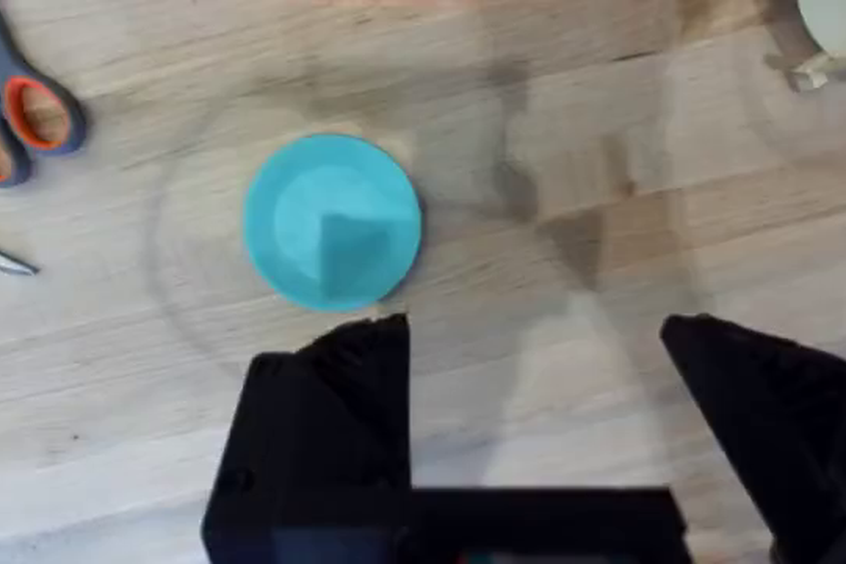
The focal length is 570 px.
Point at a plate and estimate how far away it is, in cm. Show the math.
Pixel: (332, 220)
Edges: (243, 223), (420, 223)
Span in pixels = 420 - 243 = 177 px
Actual span: about 11.4 cm
Distance = focal length * actual span / span in pixels = 570 * 11.4 / 177 = 36.7 cm
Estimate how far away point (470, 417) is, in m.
0.416
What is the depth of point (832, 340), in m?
0.425
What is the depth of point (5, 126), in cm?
34.3
